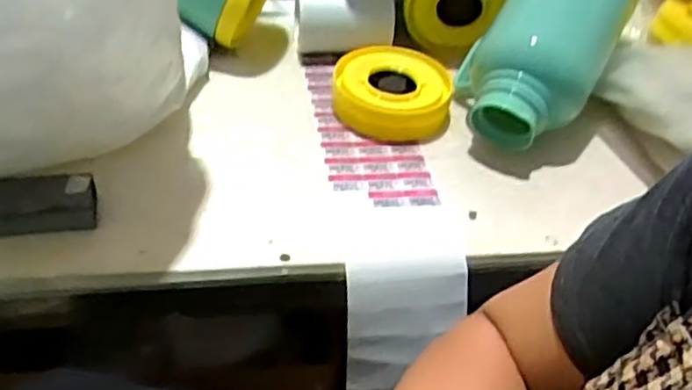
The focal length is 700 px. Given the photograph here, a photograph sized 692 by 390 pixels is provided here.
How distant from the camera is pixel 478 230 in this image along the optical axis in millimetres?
664

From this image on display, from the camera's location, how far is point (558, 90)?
0.722 metres

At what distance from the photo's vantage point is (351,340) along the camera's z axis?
2.035 ft

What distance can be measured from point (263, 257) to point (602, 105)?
1.418 ft

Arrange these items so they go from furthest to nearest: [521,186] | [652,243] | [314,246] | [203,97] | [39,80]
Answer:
[203,97] → [521,186] → [314,246] → [39,80] → [652,243]

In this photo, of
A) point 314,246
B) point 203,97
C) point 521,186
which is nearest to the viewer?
point 314,246

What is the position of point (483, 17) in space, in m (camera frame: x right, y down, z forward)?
(0.173, -0.224, 0.884)

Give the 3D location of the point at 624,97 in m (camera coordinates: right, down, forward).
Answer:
(0.305, -0.107, 0.770)

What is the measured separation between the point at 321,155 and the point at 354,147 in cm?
3.8

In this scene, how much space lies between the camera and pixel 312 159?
725 millimetres

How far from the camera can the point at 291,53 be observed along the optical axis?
0.872 meters

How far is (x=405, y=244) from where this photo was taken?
2.088 ft

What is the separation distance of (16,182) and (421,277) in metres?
0.361

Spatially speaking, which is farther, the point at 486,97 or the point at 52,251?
the point at 486,97

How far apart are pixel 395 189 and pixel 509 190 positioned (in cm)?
11.9

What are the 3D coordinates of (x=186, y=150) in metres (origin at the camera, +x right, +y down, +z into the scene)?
(-0.164, -0.046, 0.721)

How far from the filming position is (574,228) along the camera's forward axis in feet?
2.184

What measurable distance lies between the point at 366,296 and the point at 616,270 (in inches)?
11.96

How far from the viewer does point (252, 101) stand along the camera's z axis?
2.621ft

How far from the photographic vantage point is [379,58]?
2.623ft

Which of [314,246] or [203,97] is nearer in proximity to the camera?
[314,246]

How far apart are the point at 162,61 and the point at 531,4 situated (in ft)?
1.284

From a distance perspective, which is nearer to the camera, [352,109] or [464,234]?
[464,234]
